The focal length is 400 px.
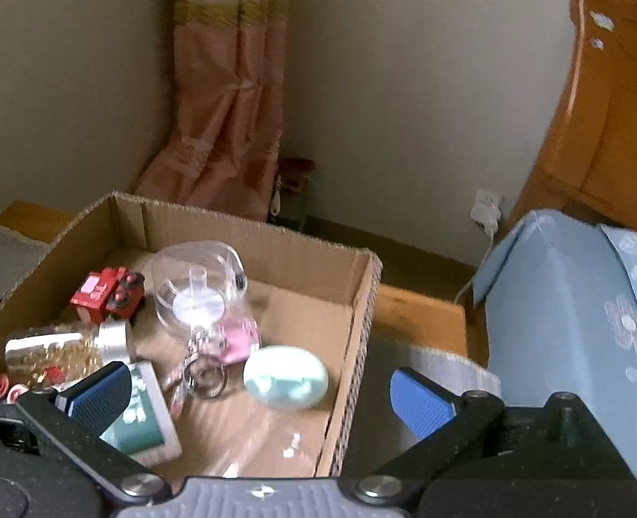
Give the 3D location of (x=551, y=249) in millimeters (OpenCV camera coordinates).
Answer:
(503, -25, 763)

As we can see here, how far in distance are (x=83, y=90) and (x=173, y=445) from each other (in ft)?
1.971

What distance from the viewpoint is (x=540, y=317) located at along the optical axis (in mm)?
710

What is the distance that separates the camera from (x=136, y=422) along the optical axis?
200mm

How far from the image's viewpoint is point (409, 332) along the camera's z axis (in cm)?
37.1

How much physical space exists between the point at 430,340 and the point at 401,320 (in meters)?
0.034

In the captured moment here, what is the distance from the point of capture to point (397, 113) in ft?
3.389

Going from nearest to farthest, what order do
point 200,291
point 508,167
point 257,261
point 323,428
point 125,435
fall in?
point 125,435 → point 323,428 → point 200,291 → point 257,261 → point 508,167

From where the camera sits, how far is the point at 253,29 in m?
0.679

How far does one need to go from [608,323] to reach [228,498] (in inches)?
31.70

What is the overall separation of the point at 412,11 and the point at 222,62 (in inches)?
19.83

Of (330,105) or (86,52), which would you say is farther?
(330,105)

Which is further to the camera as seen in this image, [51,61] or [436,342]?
[51,61]

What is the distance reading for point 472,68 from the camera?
35.72 inches

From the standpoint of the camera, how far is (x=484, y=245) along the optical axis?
4.005 feet

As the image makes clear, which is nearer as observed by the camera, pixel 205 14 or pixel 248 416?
pixel 248 416

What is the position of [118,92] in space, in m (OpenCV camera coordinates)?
(-0.366, -0.320, 0.645)

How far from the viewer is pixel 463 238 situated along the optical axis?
122.7 centimetres

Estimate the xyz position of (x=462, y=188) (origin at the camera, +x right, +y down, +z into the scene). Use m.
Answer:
(0.425, -0.206, 1.126)

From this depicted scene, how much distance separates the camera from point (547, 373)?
2.018ft

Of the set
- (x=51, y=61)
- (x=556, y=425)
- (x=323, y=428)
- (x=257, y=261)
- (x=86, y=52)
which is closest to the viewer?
(x=556, y=425)

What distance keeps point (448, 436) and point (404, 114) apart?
1067 mm

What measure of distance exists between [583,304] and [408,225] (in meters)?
0.666
